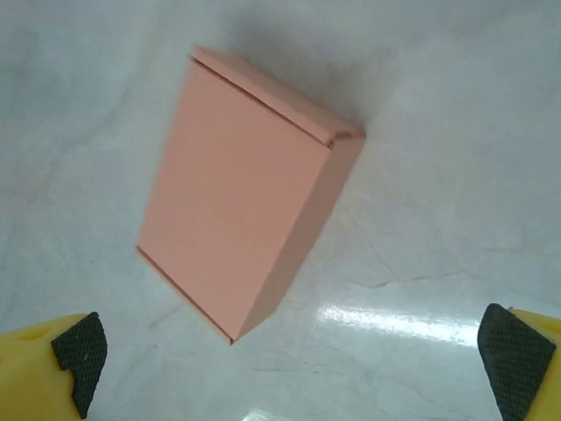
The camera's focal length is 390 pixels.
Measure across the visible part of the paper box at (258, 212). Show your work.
True size ≈ 11.0 cm
Opposite edges: (161, 158), (313, 243)
Size in the image = sqrt((313 - 161)^2 + (243 - 158)^2) = 174 px
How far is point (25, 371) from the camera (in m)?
0.067
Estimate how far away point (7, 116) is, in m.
0.455
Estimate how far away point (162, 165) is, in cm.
24.7
